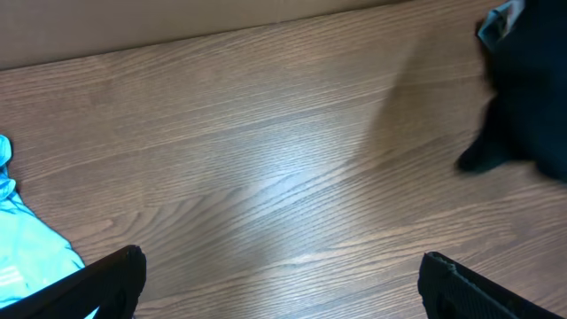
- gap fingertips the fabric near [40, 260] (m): 0.442
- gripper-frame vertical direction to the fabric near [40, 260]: down
